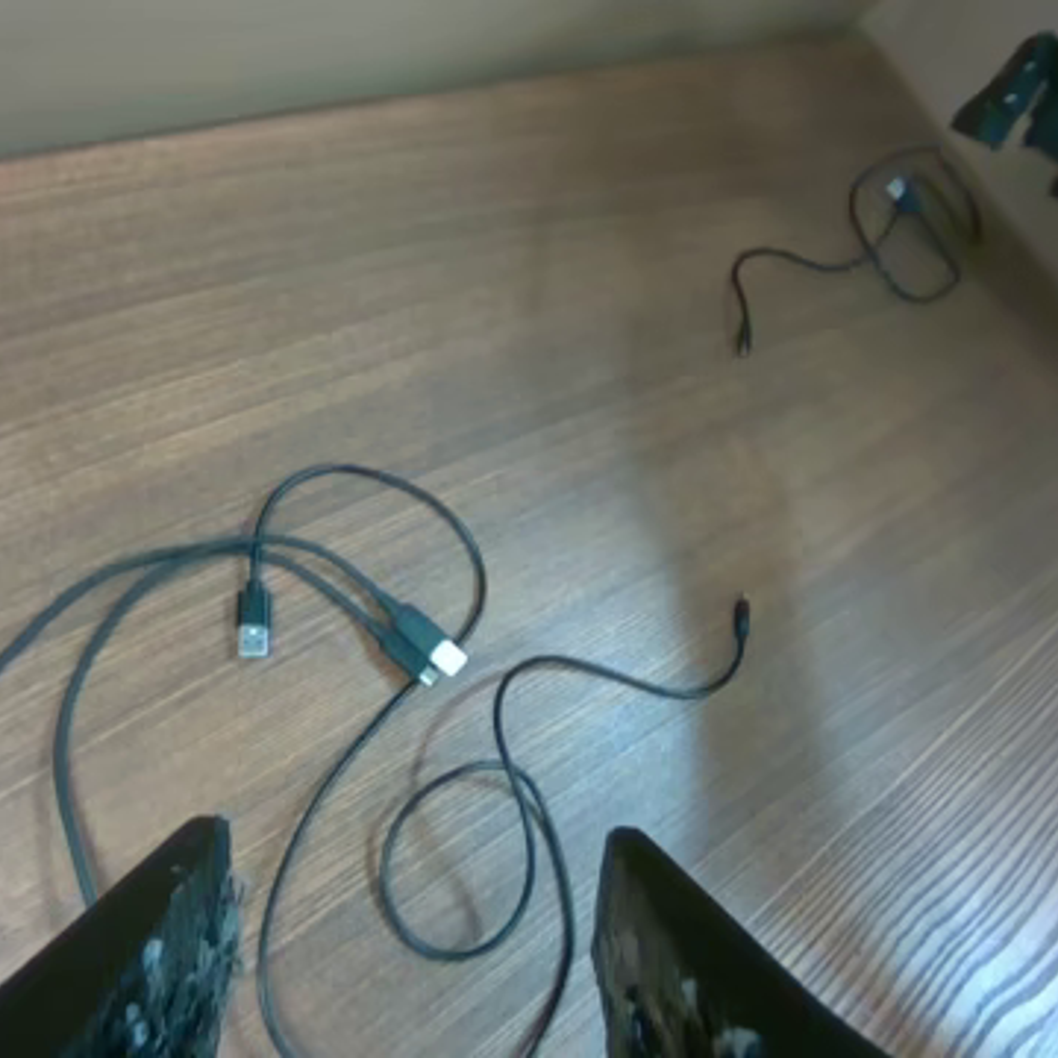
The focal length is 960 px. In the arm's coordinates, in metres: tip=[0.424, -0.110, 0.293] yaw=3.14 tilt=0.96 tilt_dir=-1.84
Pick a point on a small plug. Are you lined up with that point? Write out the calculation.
Small plug: pixel (254, 601)
Going straight down, the gripper lands at: (127, 957)
Offset right in the image ≈ 0.034 m
Offset up in the image ≈ 0.146 m
Image right, in the arm's axes = (cos(yaw), sin(yaw)) = (cos(3.14), sin(3.14)) = (-1.000, 0.002)
Image up, in the arm's axes = (-sin(yaw), cos(yaw)) = (-0.002, -1.000)
Move = offset right * image right + offset up * image up = 0.034 * (-1.000, 0.002) + 0.146 * (-0.002, -1.000) = (-0.034, -0.146) m
Target = tip + move = (0.424, -0.110) + (-0.034, -0.146) = (0.390, -0.256) m
Length of the move = sqrt((-0.034)^2 + (-0.146)^2) = 0.150 m
Lined up (within 0.02 m)? 0.150 >= 0.02, so no
